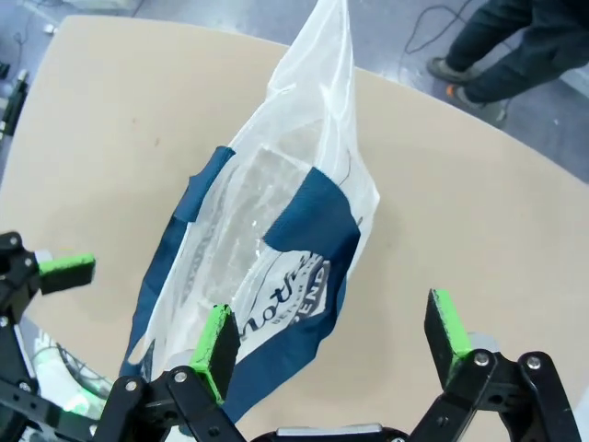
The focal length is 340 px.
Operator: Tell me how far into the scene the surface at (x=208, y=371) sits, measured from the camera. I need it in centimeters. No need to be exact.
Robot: ~10 cm
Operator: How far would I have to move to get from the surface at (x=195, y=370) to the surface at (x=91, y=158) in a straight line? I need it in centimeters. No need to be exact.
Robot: ~56 cm
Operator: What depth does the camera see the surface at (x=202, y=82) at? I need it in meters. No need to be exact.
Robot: ~0.48 m
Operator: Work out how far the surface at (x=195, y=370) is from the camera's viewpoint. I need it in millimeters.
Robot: ~102 mm
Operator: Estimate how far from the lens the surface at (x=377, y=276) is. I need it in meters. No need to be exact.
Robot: ~0.43 m
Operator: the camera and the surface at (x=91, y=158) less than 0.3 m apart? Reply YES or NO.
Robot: NO
